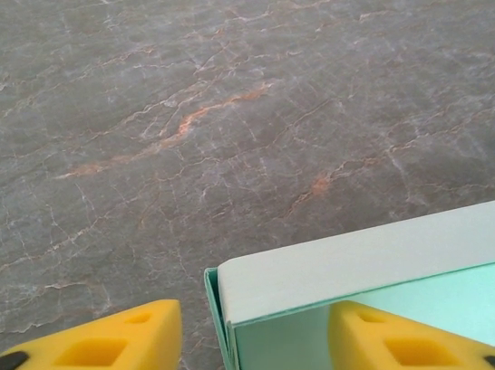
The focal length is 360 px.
(1) Along the direction of approach, how far does the paper box at (x=372, y=257) lie ahead of the tips?
Solution: approximately 0.012m
(2) Say the move that gets the fingers lined up with the paper box at (x=372, y=257).
Solution: right: 0.033m; up: 0.011m
